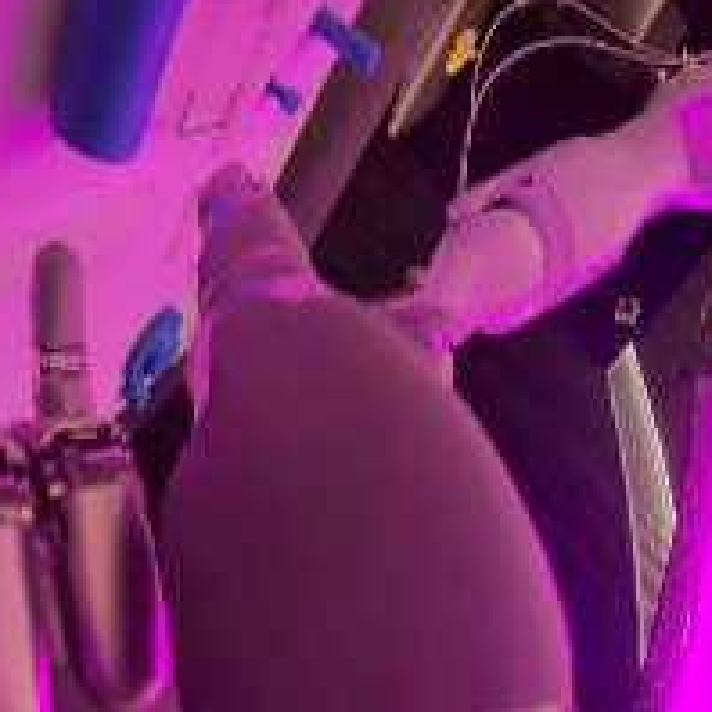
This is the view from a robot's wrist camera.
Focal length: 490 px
**Question:** Give me the range from the camera to pixel (91, 210). In centimetres, please. Number only.
**Answer:** 18.8

**Question:** With pixel (95, 257) as zero, what's the depth of pixel (480, 296)? In centimetres, please. Number only.
**Answer:** 20.8

**Question:** Can you see whether pixel (185, 185) or pixel (537, 271) is farther from the camera?
**Answer:** pixel (537, 271)

**Question:** From where the camera stands, is pixel (16, 307) or pixel (134, 296) closer?
**Answer:** pixel (16, 307)

